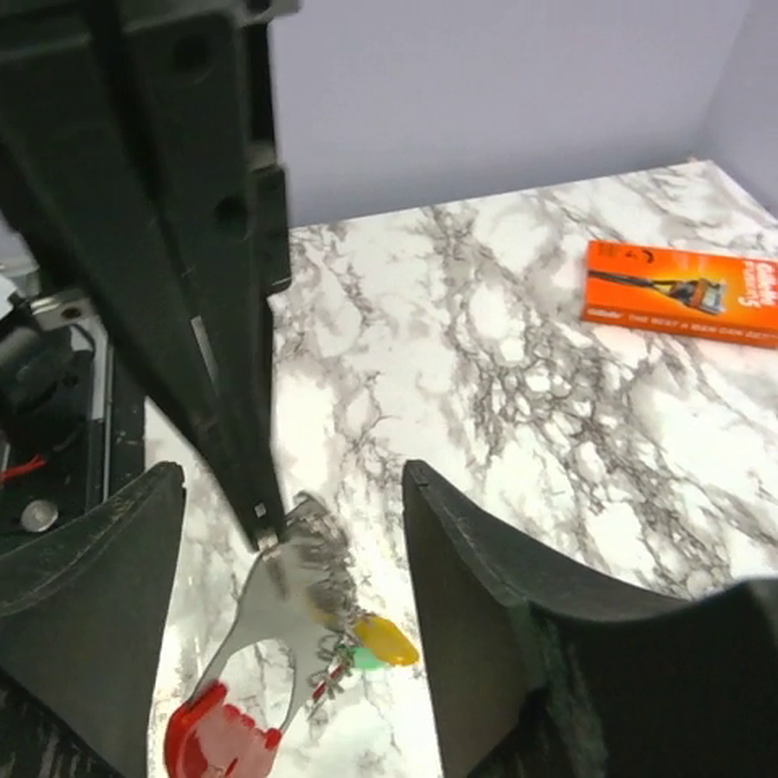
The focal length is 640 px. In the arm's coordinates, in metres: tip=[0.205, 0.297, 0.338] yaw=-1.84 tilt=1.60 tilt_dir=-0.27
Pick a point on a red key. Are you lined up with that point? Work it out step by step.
Red key: pixel (211, 741)
Going straight down, the gripper lands at: (296, 525)
Error right in the image ≈ -0.032 m
Error up in the image ≈ -0.035 m
Image right, in the arm's axes = (cos(yaw), sin(yaw)) = (cos(-1.84), sin(-1.84)) = (-0.266, -0.964)
Image up, in the arm's axes = (-sin(yaw), cos(yaw)) = (0.964, -0.266)
Move = error right × image right + error up × image up = -0.032 × (-0.266, -0.964) + (-0.035) × (0.964, -0.266) = (-0.025, 0.040) m
New position = tip + move = (0.205, 0.297) + (-0.025, 0.040) = (0.180, 0.337) m
Length of the move = √((-0.025)² + 0.040²) = 0.047 m
Lined up (within 0.02 m)? 0.047 ≥ 0.02, so no
